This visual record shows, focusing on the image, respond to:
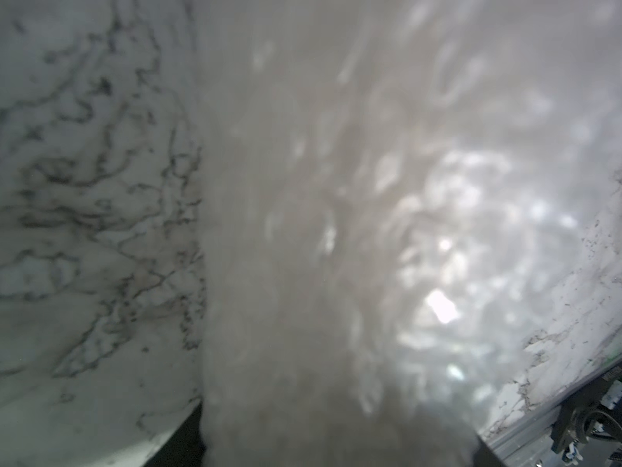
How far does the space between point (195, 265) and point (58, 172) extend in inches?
1.39

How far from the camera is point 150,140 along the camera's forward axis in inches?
2.47

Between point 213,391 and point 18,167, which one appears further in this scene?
point 213,391

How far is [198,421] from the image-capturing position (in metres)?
0.070

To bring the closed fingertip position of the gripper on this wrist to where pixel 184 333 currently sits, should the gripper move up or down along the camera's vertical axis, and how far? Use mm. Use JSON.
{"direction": "up", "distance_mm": 23}

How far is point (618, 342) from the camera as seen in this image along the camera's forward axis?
30.2 centimetres

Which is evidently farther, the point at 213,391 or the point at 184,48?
the point at 213,391

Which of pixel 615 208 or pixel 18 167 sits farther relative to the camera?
pixel 615 208

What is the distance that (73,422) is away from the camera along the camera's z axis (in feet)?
0.248

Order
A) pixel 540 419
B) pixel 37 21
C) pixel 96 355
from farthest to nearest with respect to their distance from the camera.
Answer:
pixel 540 419 → pixel 96 355 → pixel 37 21

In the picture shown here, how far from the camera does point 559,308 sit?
0.198 meters

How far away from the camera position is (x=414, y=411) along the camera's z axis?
0.077m

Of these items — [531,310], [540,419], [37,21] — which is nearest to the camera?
[37,21]

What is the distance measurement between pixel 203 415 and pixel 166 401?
2.3cm

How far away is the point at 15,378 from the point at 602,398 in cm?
49.0

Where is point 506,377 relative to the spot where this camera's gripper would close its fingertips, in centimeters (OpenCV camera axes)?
(14.9, 5.2, 10.2)

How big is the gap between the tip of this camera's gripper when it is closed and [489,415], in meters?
0.197

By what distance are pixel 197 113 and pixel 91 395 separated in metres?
0.080

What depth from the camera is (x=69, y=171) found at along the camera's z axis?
0.059 metres

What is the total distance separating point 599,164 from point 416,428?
0.198 m

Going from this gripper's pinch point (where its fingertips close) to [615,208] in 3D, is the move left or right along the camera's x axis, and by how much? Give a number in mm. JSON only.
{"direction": "right", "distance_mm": 220}

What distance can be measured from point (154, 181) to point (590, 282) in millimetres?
306

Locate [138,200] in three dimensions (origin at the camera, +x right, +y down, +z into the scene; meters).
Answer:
(-0.043, -0.008, 0.066)

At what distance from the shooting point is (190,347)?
0.273 ft

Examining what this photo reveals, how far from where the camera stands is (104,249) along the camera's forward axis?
6.6cm

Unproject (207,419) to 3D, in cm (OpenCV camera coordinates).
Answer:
(-2.8, 4.7, 7.1)

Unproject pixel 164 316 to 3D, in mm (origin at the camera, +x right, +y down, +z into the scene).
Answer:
(-43, 23, 77)
